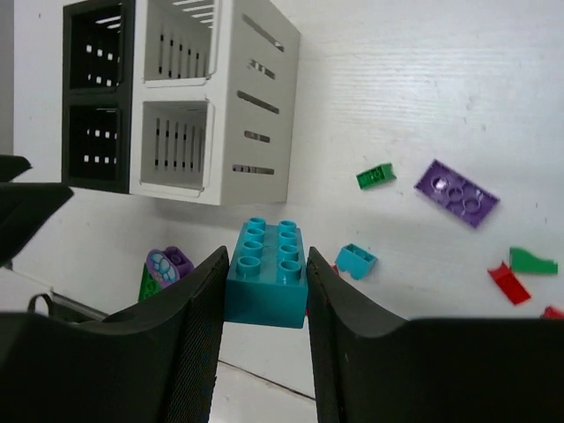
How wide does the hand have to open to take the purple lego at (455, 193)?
3.0 centimetres

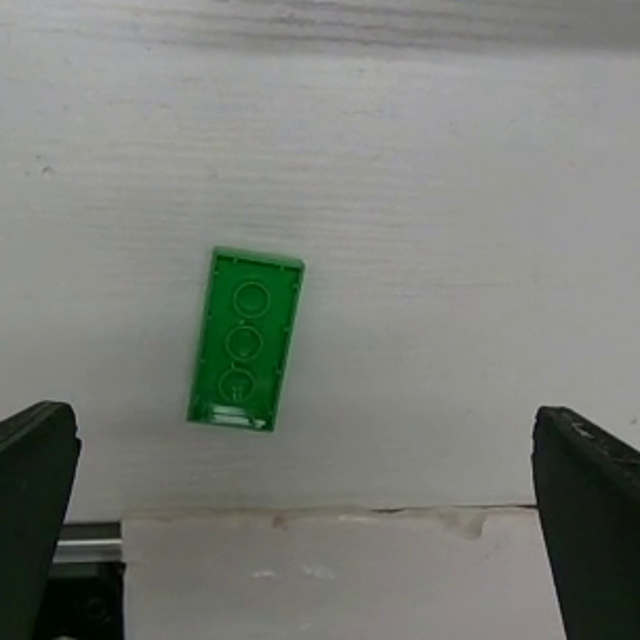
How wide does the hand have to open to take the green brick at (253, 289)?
3.1 centimetres

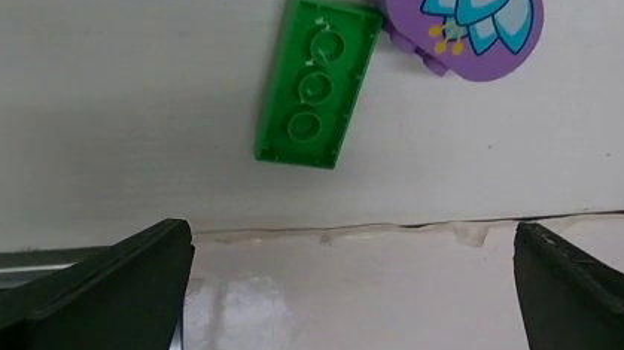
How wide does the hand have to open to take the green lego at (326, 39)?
3.3 centimetres

